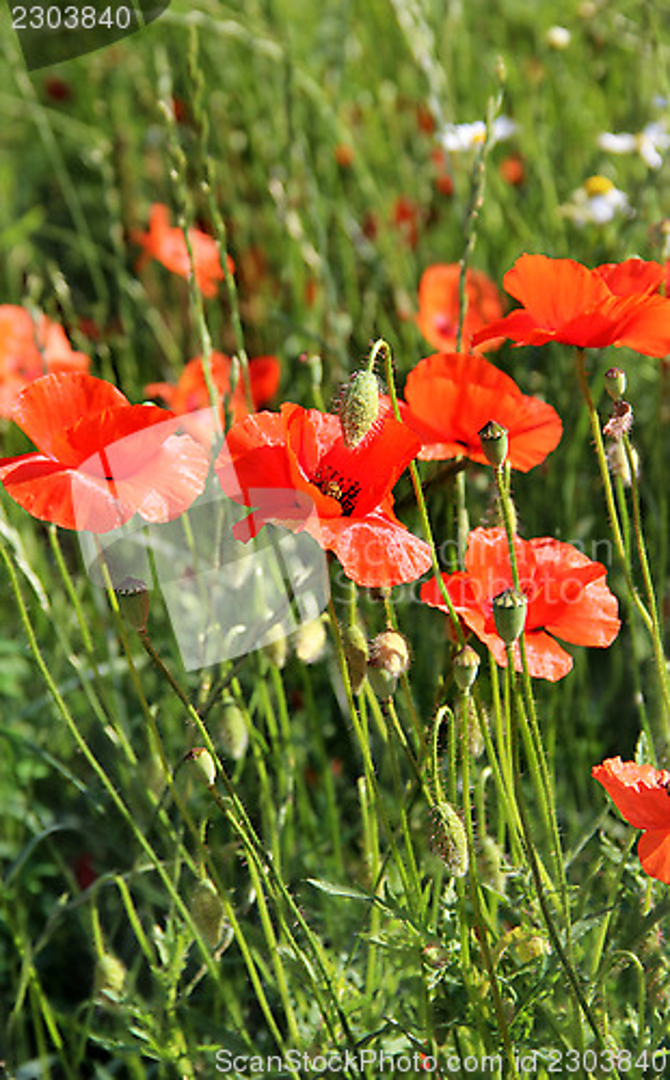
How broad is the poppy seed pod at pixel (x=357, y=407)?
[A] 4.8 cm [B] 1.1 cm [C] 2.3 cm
B
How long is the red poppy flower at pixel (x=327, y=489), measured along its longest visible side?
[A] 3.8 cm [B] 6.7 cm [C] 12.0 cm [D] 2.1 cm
B
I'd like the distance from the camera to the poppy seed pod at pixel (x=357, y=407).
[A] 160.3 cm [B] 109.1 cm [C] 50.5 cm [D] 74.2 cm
C
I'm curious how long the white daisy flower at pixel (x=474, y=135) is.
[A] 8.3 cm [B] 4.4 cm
B
